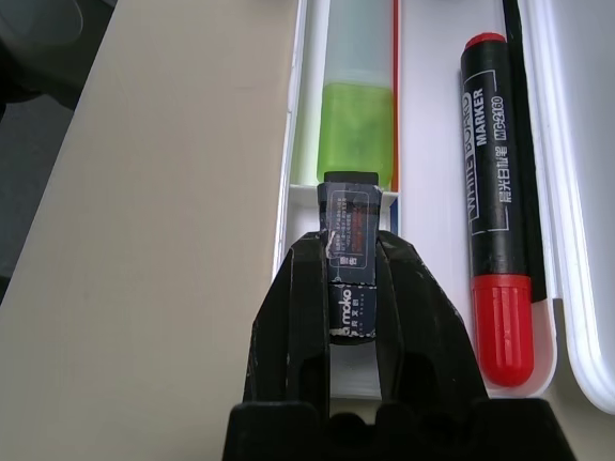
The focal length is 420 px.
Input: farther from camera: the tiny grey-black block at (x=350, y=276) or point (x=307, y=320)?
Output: The tiny grey-black block at (x=350, y=276).
